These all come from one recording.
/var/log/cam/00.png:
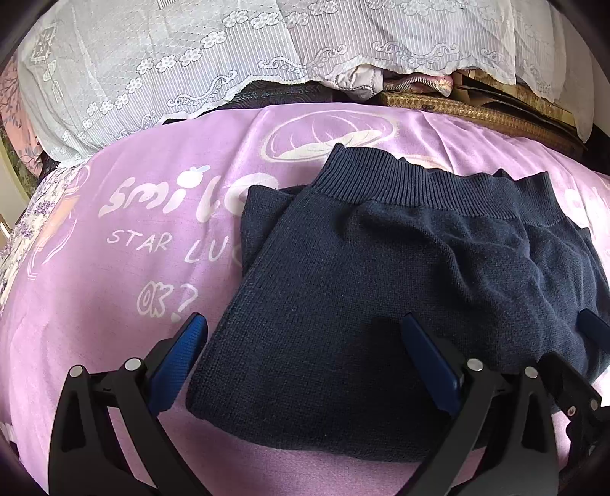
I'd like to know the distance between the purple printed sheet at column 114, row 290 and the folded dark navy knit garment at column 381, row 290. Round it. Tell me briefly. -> Straight line: 20 centimeters.
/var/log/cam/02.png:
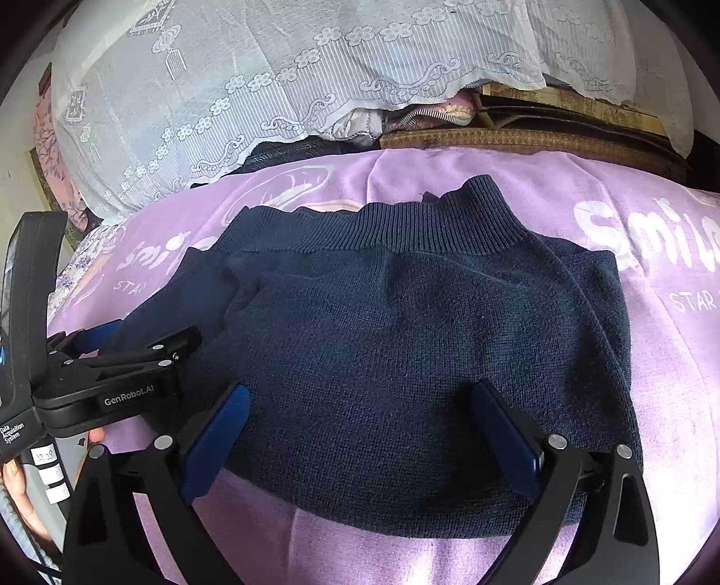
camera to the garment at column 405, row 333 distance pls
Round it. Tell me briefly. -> Maybe 14 centimeters.
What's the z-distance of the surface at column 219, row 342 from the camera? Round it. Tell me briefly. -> I'd estimate 14 centimeters.
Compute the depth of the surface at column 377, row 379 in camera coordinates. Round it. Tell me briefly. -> The depth is 12 centimeters.
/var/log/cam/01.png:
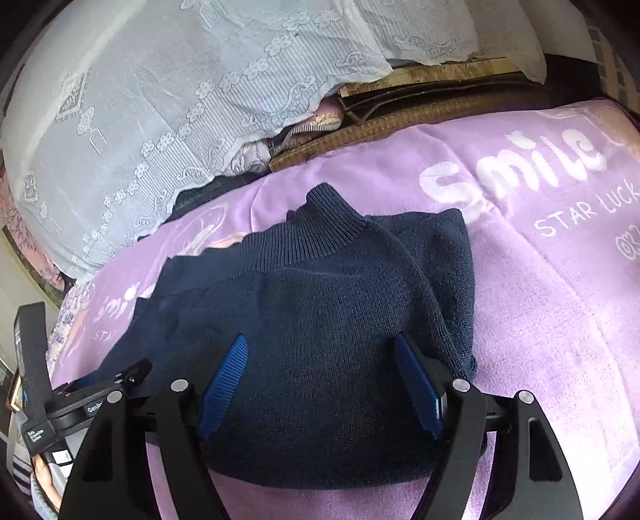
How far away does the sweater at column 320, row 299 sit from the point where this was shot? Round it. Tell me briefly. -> The depth is 16 centimeters.
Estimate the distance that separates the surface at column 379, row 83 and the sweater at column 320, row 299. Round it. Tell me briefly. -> Roughly 43 centimeters in a straight line.
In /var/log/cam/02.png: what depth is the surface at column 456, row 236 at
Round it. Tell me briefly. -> I'd say 18 centimeters.
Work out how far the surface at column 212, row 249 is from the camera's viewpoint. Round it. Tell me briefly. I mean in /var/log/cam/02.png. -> It's about 25 centimeters away.
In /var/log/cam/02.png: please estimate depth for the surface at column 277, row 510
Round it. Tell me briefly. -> Depth: 9 centimeters.
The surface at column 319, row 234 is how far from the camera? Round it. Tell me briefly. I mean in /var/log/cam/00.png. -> I'd say 16 centimeters.
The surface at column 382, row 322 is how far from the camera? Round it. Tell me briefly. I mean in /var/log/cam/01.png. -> Its depth is about 13 centimeters.
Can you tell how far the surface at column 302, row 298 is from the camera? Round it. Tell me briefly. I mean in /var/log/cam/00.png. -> Estimated at 12 centimeters.
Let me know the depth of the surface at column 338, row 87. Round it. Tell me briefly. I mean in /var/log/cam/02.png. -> That's 37 centimeters.
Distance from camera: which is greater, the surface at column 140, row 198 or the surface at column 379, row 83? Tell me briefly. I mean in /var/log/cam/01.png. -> It would be the surface at column 140, row 198.
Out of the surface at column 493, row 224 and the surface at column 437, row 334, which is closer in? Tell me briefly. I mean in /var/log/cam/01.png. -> The surface at column 437, row 334 is closest.
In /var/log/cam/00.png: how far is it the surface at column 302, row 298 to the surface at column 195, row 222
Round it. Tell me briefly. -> The distance is about 13 centimeters.
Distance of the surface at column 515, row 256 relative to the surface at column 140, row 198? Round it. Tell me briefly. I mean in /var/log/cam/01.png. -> Close to 76 centimeters.
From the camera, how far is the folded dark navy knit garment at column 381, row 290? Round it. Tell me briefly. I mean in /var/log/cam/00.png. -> Approximately 12 centimeters.
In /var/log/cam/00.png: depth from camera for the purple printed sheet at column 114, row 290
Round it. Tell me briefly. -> That's 15 centimeters.
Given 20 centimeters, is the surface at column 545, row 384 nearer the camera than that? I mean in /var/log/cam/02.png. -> Yes.
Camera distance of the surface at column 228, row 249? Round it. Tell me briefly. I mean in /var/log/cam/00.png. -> Around 17 centimeters.
